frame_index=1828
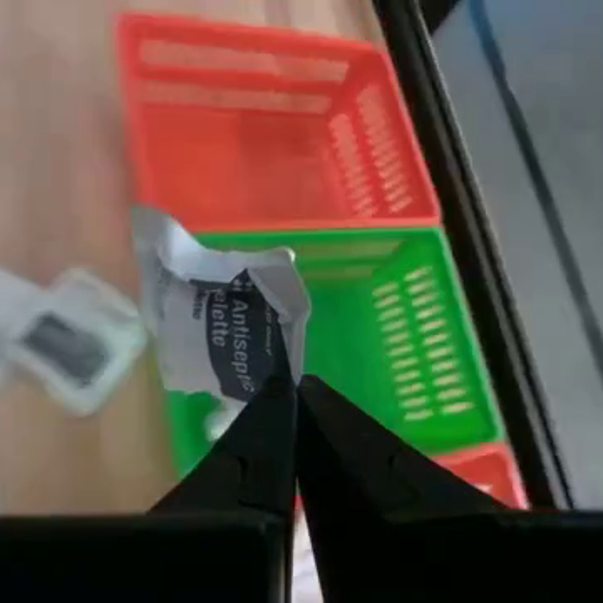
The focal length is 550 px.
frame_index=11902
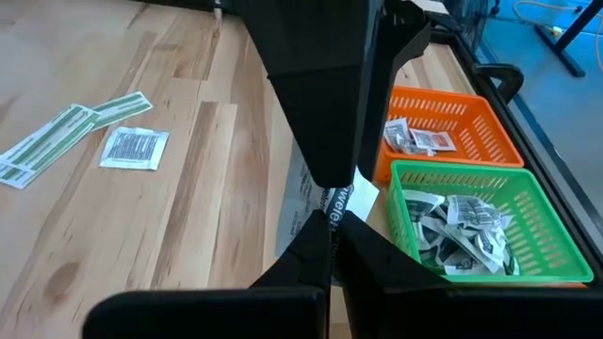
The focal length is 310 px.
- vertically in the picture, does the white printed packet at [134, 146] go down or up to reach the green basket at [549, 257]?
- down
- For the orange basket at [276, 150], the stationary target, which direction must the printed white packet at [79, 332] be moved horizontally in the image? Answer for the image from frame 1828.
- right
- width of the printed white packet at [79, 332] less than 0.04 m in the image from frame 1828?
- no
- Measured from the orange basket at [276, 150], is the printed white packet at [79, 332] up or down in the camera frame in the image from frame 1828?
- down
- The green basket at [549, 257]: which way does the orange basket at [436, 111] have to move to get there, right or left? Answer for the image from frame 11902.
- right
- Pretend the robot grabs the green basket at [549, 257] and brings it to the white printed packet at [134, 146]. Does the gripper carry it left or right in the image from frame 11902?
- left
